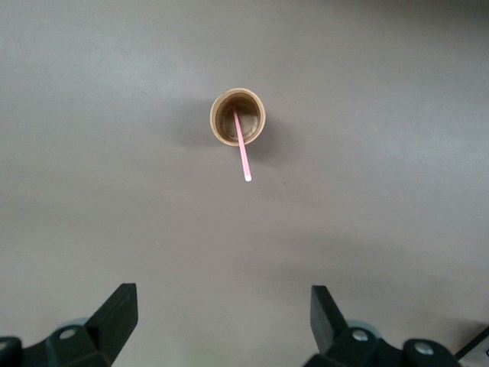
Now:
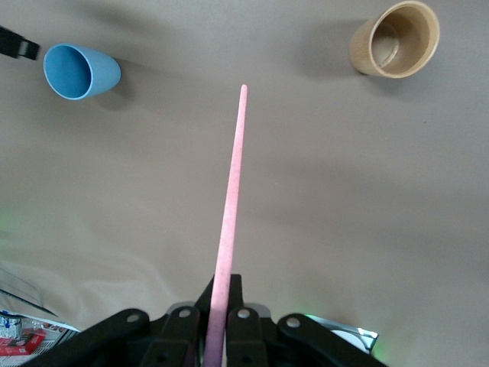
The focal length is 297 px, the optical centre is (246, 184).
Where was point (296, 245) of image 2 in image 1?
[183, 307]
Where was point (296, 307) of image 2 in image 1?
out of view
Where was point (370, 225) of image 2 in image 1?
[252, 283]
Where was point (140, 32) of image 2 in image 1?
[24, 103]
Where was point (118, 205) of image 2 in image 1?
out of view
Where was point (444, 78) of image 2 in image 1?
[294, 146]
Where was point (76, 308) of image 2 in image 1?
out of view
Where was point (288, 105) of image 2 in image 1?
[163, 169]
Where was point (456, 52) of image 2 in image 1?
[300, 126]
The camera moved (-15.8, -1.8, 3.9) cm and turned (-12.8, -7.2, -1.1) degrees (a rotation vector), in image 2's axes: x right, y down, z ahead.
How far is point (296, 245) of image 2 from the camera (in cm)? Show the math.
Same point in image 1: (183, 307)
Lens distortion: small
Corrected for the turn = (183, 307) rotated by (12.8, 7.2, 1.1) degrees = (222, 232)
Shift in x = 222 - 296 = -74 px
Pixels from centre = 222 - 246 = -24 px
Depth = (focal length * move right - pixels from centre * move ahead) / shift = (297 * (-15.8) - (-24) * 3.9) / (-74) = (-4692.6 - (-93.6)) / (-74) = -4599 / (-74) = 62.1 cm
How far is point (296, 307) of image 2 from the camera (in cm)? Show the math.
Same point in image 1: out of view, so can't triangulate
Estimated depth ~ 67.5 cm
